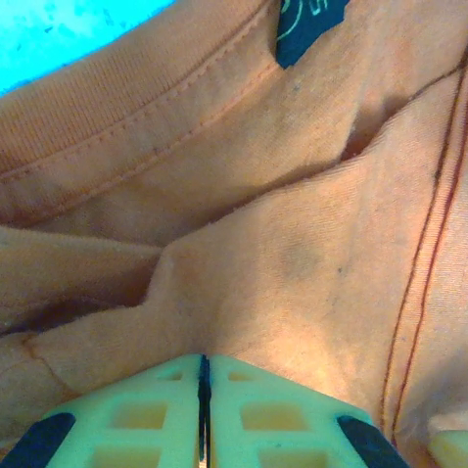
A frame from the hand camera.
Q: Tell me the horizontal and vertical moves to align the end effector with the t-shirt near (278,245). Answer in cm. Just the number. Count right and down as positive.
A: [1.7, -2.9]
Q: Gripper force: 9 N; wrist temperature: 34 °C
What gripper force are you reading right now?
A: 9 N
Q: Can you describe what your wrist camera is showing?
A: A rumpled orange garment with stitched seams and a dark label fills most of the view, with a bright cyan surface in the top left corner and my pale green gripper fingers at the bottom.
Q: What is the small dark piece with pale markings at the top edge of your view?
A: A clothing label
